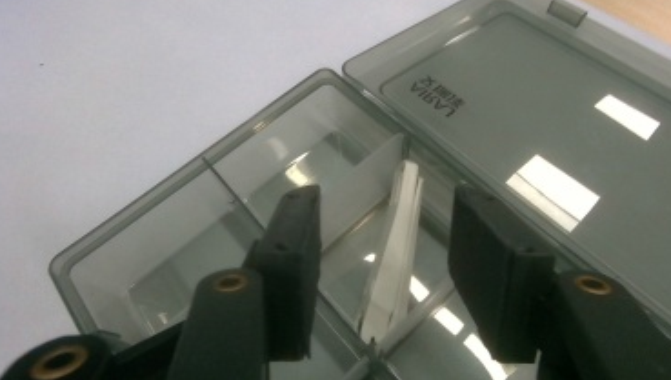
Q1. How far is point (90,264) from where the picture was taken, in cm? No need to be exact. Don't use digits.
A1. fifteen centimetres

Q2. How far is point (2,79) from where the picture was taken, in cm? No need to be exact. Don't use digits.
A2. twenty-five centimetres

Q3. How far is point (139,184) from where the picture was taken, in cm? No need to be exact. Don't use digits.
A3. twenty centimetres

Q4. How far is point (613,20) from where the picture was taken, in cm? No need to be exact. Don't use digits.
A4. twenty-two centimetres

